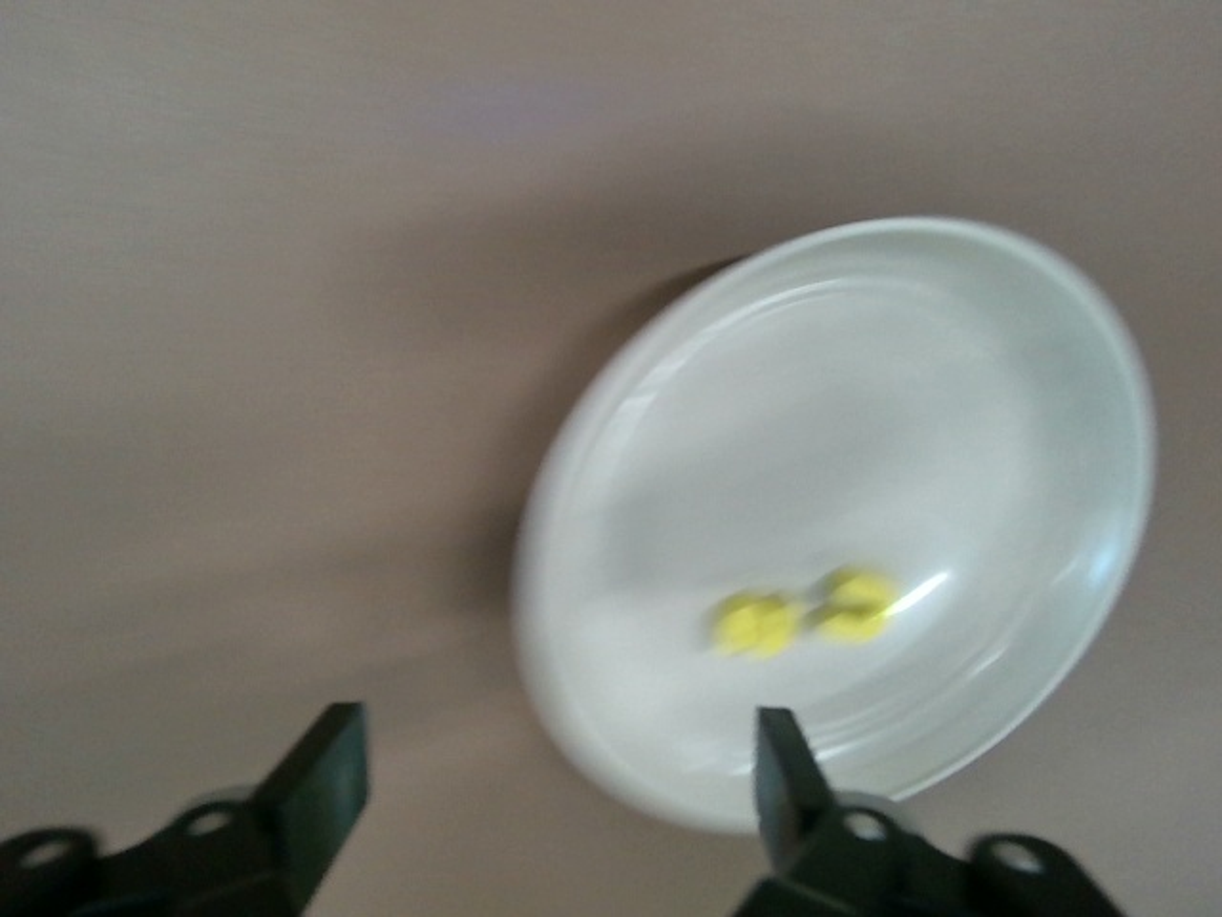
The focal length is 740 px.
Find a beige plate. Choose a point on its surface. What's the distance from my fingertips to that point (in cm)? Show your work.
Where the fingertips would meet: at (567, 730), depth ≈ 16.4 cm
Beige plate: at (631, 476), depth ≈ 21.1 cm
Ahead = object depth − fingertip depth = 21.1 − 16.4 = 4.7 cm
Right of the fingertips ≈ 1.5 cm
Down from the fingertips ≈ -5.5 cm
Distance = √(ahead² + right² + down²) = √(4.7² + 1.5² + (-5.5)²) = 7.4 cm
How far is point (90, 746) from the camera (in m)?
0.216
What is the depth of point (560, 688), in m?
0.218
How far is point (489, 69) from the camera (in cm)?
17.8
